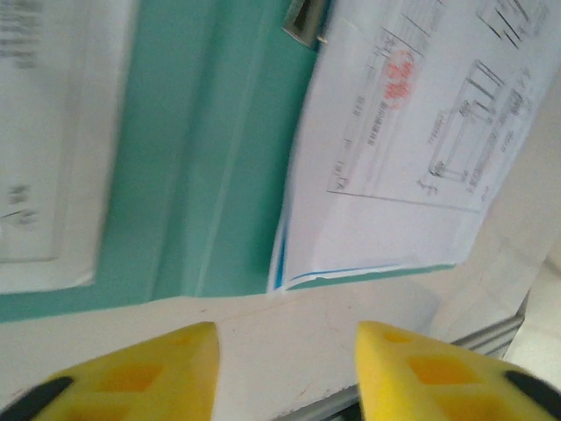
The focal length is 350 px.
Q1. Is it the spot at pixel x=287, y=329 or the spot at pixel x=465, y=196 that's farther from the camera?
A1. The spot at pixel x=465, y=196 is further.

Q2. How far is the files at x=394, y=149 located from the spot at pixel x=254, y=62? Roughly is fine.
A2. They're about 9 centimeters apart.

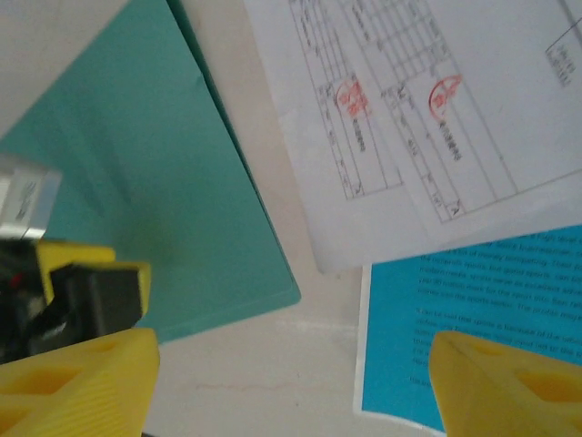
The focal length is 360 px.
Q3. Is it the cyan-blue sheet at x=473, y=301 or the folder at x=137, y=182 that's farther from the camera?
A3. The folder is further.

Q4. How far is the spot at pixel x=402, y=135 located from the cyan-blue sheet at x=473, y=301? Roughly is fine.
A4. They're about 10 centimeters apart.

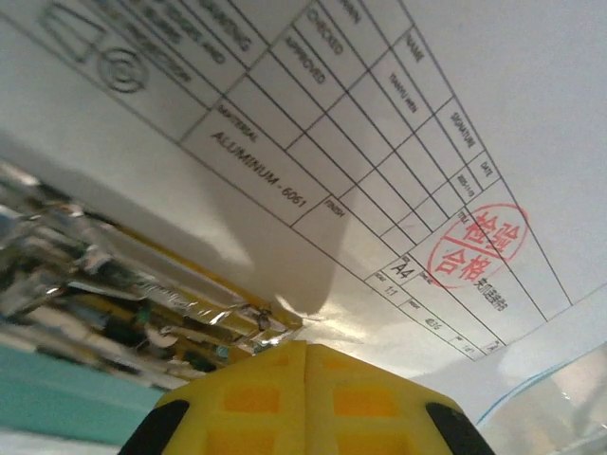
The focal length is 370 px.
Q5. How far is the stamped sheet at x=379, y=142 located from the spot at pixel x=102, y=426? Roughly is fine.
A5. They're about 10 centimeters apart.

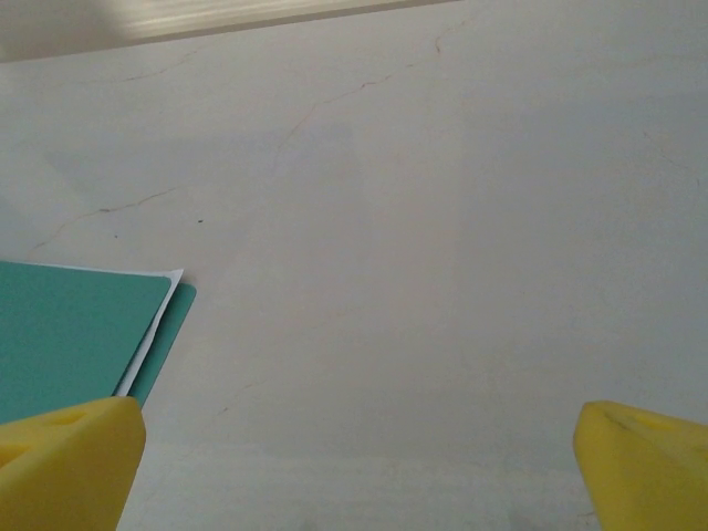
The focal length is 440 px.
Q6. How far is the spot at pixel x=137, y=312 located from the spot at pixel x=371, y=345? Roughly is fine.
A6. They're about 11 centimeters apart.

